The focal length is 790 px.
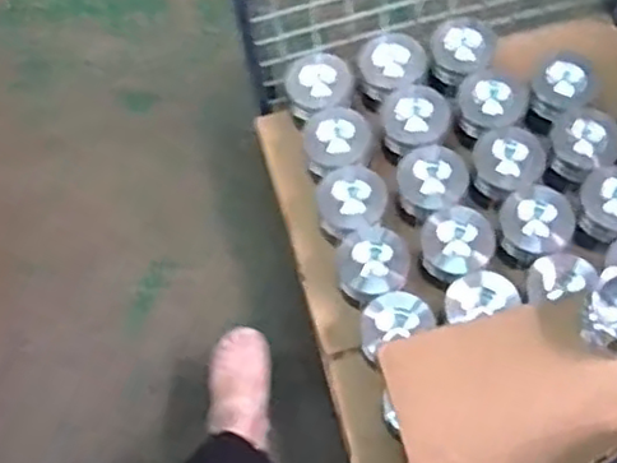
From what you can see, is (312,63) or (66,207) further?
(66,207)

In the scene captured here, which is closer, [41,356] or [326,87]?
[326,87]

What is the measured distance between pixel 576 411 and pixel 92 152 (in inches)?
43.98

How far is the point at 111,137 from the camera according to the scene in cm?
169.7

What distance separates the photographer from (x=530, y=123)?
1323mm

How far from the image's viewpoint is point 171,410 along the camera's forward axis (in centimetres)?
146.5

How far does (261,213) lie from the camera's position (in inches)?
60.83

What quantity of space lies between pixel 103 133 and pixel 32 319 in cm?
42.7

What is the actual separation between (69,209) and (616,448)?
114.8 centimetres

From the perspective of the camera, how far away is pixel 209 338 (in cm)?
150.2

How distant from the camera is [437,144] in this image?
51.32 inches

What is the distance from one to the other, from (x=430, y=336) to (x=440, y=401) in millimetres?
99

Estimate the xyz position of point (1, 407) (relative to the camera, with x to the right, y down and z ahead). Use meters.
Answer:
(-0.591, 0.341, 1.497)

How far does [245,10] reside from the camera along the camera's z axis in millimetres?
1230

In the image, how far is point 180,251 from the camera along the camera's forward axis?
157.7 cm

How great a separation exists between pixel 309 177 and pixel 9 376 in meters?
0.707

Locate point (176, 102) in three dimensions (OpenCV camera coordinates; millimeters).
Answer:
(-278, -267, 1683)

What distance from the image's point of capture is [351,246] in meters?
1.250

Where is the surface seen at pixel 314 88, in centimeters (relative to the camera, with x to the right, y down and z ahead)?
(1.0, -24.3, 137.8)

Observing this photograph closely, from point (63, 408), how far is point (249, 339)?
0.454 meters

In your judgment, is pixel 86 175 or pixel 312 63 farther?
pixel 86 175
